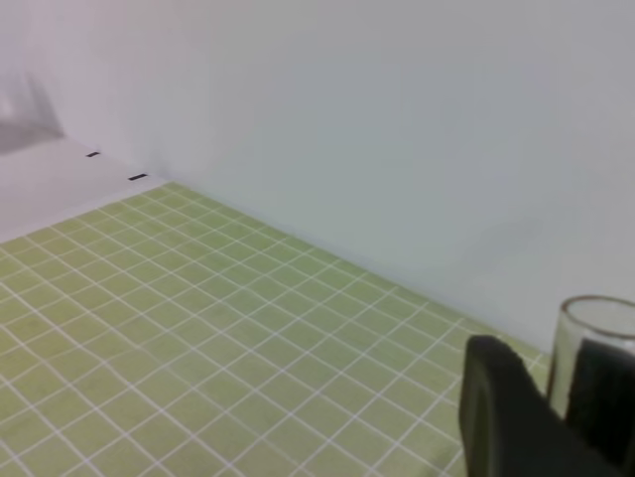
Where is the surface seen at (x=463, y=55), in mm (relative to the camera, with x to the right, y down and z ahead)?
(158, -201, 610)

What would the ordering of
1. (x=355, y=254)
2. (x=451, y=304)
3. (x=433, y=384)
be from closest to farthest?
1. (x=433, y=384)
2. (x=451, y=304)
3. (x=355, y=254)

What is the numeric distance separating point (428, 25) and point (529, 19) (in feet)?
0.346

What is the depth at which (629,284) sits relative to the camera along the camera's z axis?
588mm

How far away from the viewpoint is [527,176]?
2.018ft

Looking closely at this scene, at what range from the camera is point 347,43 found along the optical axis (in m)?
0.696

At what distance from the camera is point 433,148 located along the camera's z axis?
675 mm

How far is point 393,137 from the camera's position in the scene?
0.705 m

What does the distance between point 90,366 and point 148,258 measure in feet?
0.719

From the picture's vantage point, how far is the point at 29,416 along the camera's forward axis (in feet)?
1.844

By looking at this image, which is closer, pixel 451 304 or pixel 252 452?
pixel 252 452

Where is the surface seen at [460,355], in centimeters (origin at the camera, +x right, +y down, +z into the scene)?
(16.8, 10.8, 66.0)

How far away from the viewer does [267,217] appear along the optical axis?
0.908 meters

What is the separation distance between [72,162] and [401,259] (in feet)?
2.225

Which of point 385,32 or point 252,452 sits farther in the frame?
point 385,32

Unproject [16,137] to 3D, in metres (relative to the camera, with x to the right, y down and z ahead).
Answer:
(-0.581, -0.236, 1.219)

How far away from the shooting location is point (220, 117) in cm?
89.3

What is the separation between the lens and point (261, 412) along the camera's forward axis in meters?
0.574

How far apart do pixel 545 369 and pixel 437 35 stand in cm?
36.5

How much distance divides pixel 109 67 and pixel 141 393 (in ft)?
2.150

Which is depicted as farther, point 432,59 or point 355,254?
point 355,254

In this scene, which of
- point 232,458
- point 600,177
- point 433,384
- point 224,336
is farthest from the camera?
point 224,336

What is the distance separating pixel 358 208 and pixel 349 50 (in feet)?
0.638
